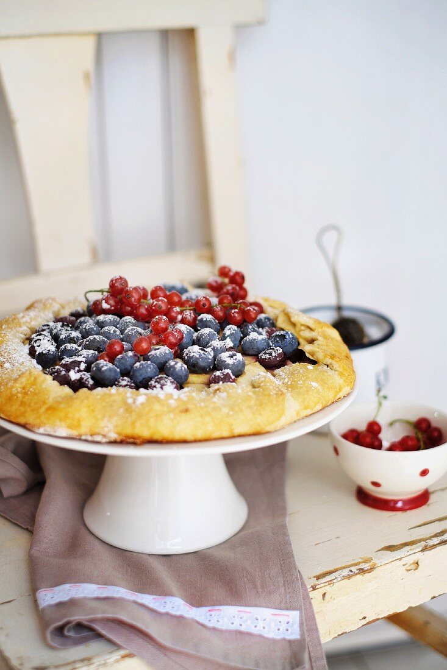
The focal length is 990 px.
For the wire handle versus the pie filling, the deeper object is the wire handle.
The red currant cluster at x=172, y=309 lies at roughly 61.1 centimeters from the camera.
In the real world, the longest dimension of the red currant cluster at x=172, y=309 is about 10.3 centimeters.
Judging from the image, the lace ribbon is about 14.4 centimeters long.
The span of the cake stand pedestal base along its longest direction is 9.8 centimeters.
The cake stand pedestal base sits 60.3 centimeters from the camera.
